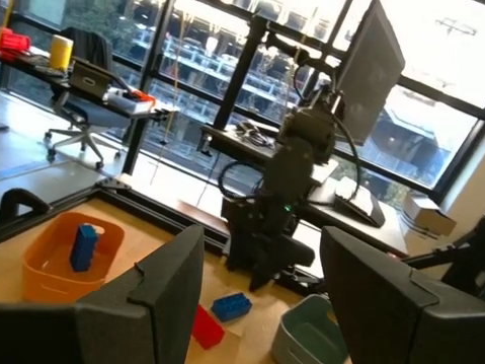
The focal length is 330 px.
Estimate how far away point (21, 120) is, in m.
3.369
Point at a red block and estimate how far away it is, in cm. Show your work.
Pixel: (208, 333)
Edges: (194, 337), (213, 320)
Size in pixels = √((213 - 194)² + (337 - 320)²) = 25 px
Real size ≈ 3.5 cm
Depth = focal length · real size / size in pixels = 330 · 3.5 / 25 = 46.2 cm
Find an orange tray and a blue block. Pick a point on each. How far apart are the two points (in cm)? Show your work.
Orange tray: at (55, 284), depth ≈ 39.7 cm
Blue block: at (86, 237), depth ≈ 48.8 cm
Offset in the image plane ≈ 4.2 cm
Depth offset = 48.8 - 39.7 = 9.1 cm
Straight-line distance = √(offset in the image plane² + depth offset²) = √(4.2² + 9.1²) = 10.0 cm
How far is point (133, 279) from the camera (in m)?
0.068
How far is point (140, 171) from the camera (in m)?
2.991
